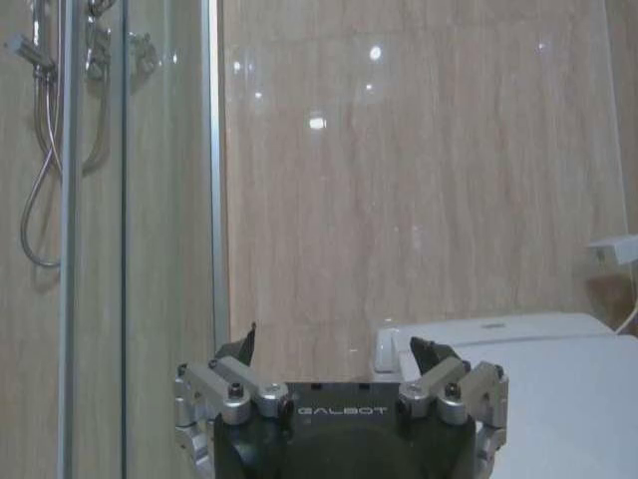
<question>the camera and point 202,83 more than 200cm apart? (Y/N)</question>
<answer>N</answer>
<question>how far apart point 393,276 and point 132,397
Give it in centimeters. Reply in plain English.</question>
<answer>That's roughly 61.5cm.</answer>
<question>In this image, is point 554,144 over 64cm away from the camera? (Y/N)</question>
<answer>Y</answer>
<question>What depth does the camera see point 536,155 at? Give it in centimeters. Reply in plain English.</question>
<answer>I'd say 84.1cm.</answer>
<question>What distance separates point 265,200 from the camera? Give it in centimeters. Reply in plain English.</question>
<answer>Estimated at 90.3cm.</answer>
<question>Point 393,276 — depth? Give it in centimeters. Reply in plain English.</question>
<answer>It's about 85.8cm away.</answer>
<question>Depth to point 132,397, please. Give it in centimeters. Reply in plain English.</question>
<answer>46.9cm or so.</answer>
